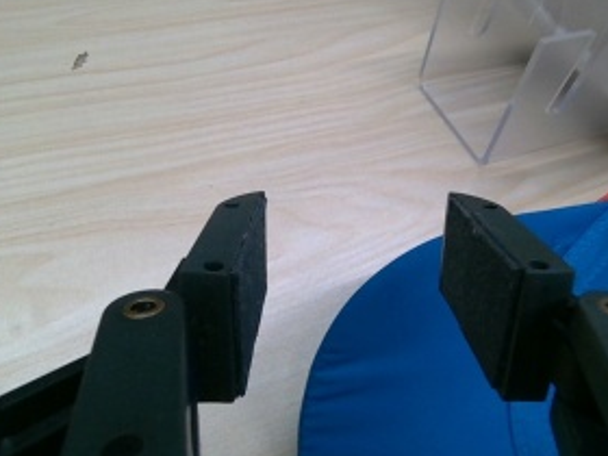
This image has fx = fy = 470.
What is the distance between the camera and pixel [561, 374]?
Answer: roughly 7.4 cm
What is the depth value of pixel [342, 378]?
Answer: roughly 13.9 cm
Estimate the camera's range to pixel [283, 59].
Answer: roughly 26.7 cm
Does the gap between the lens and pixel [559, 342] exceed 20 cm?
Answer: no
